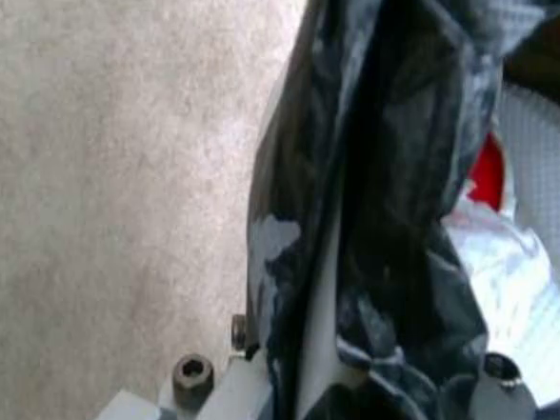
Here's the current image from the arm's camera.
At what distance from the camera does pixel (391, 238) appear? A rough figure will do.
About 0.08m

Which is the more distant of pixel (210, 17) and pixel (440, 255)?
Pixel (210, 17)

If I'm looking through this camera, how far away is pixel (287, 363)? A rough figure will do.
About 0.10m

